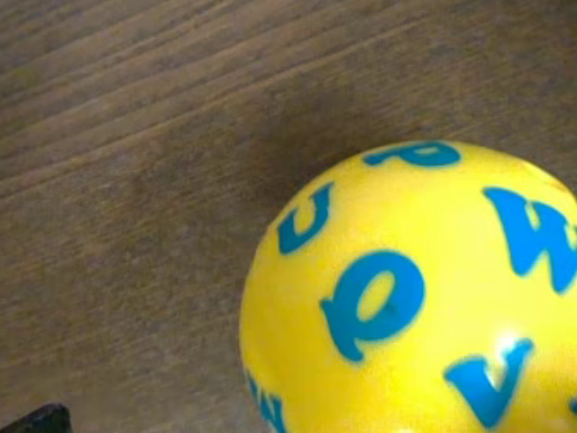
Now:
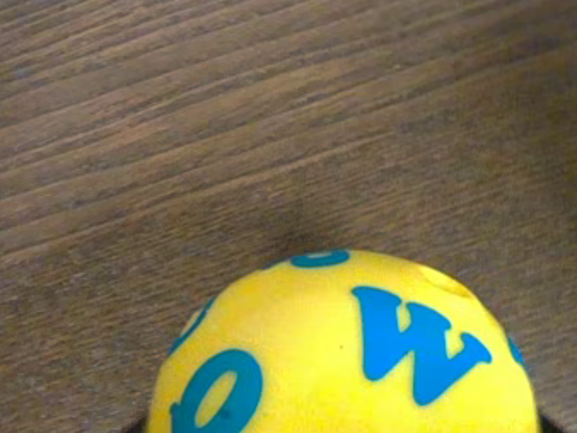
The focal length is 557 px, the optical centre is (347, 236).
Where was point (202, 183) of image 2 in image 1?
[263, 73]
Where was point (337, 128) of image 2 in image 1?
[384, 14]
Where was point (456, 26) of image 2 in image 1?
out of view
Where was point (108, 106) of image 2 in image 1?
[175, 9]
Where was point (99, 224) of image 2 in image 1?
[175, 116]
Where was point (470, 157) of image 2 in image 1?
[510, 33]
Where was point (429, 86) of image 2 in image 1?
out of view
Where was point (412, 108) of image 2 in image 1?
out of view
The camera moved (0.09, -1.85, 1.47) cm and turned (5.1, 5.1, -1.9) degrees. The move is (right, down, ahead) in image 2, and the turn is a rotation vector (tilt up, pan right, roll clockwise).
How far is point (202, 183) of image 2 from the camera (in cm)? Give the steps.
Same point in image 1: (263, 73)
Lens distortion: small
Without the rotation = (263, 73) rotated by (-5.1, -5.1, 1.9) degrees = (219, 120)
Parallax in y = 120 − 183 = -63 px
Pixels from centre = 120 − 236 = -116 px
Depth = (focal length × move down − pixels from centre × move ahead) ÷ parallax = (557 × (-1.85) − (-116) × 1.47) ÷ (-63) = (-1030.45 − (-170.52)) ÷ (-63) = -859.93 ÷ (-63) = 13.6 cm
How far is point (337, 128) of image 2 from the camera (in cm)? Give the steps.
Same point in image 1: (384, 14)
Lens distortion: small
Without the rotation = (384, 14) rotated by (-5.1, -5.1, 1.9) degrees = (340, 71)
Parallax in y = 71 − 128 = -57 px
Pixels from centre = 71 − 236 = -165 px
Depth = (focal length × move down − pixels from centre × move ahead) ÷ parallax = (557 × (-1.85) − (-165) × 1.47) ÷ (-57) = (-1030.45 − (-242.55)) ÷ (-57) = -787.9 ÷ (-57) = 13.8 cm
